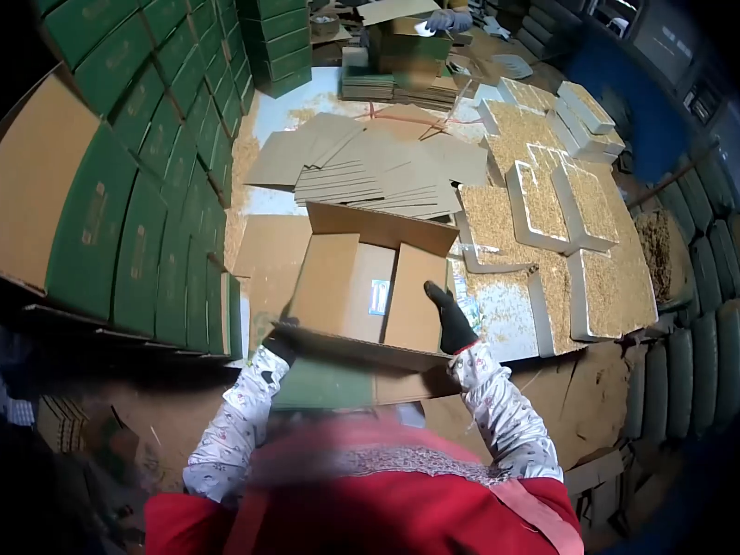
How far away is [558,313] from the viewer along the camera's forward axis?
649 mm

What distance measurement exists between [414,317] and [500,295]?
1.339 feet

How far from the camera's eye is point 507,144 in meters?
0.839

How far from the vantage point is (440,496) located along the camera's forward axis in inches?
7.64

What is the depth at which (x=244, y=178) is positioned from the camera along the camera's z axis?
2.497ft

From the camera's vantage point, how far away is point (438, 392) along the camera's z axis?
1.926 feet

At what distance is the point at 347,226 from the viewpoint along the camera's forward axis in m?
0.472

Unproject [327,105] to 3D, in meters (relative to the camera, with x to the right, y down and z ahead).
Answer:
(-0.146, -0.645, 0.918)

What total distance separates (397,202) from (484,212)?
0.800ft

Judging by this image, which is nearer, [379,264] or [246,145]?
[379,264]

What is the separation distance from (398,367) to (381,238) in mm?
231

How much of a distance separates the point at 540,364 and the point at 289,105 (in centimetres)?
186.2

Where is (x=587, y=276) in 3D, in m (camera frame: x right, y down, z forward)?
(0.605, 0.002, 0.615)

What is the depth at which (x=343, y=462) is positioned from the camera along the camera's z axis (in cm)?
24.3

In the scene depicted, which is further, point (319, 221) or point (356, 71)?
point (356, 71)

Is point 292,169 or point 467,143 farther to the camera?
point 467,143

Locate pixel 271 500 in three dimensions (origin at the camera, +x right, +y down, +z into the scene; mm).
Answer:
(-76, 188, 172)

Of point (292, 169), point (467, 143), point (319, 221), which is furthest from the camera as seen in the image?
point (467, 143)

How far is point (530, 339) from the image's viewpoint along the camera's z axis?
2.289ft

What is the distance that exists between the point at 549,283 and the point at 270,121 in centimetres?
104.7

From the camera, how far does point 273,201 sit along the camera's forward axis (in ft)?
2.474

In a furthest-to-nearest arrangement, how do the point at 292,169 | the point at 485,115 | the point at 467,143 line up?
1. the point at 485,115
2. the point at 467,143
3. the point at 292,169

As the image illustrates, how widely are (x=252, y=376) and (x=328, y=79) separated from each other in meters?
1.144
